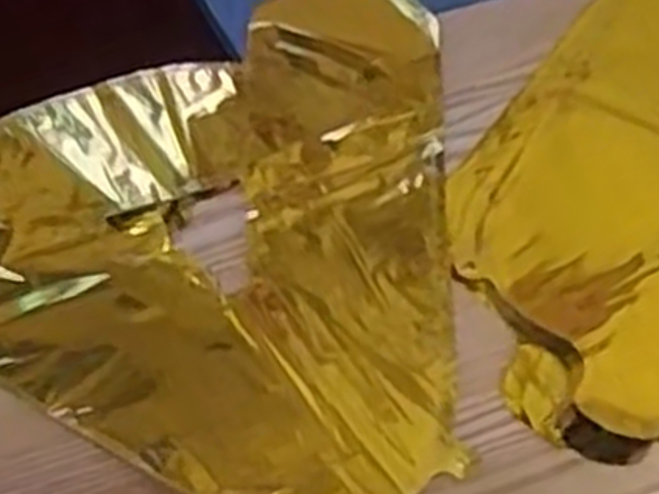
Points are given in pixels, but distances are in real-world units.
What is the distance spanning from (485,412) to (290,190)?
6.11 inches

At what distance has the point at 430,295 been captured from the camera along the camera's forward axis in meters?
0.546

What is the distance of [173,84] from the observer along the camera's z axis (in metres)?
0.611

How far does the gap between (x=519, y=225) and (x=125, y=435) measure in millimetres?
235

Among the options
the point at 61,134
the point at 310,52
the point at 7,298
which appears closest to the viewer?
the point at 7,298

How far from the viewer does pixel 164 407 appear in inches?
18.83

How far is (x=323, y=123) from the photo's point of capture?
0.608 metres

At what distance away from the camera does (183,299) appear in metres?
0.521

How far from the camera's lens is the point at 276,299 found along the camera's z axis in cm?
52.9

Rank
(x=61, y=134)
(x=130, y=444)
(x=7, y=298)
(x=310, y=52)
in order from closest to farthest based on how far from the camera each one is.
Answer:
(x=130, y=444)
(x=7, y=298)
(x=61, y=134)
(x=310, y=52)

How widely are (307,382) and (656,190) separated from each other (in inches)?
9.18

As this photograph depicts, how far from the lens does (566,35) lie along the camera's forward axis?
69.0 centimetres

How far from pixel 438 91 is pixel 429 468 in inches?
9.84

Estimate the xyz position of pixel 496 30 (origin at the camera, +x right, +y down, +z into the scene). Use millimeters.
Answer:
(99, -129, 693)

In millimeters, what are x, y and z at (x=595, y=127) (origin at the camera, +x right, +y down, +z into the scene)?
(150, -67, 649)

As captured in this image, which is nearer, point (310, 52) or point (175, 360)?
point (175, 360)

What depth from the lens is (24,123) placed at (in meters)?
0.585

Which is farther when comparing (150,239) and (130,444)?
(150,239)

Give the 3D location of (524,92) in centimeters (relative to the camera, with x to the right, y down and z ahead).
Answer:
(11.1, -8.8, 66.2)

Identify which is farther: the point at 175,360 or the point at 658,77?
the point at 658,77

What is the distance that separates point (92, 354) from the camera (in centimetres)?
49.7

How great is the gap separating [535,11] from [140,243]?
308mm

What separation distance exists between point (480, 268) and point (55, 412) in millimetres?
219
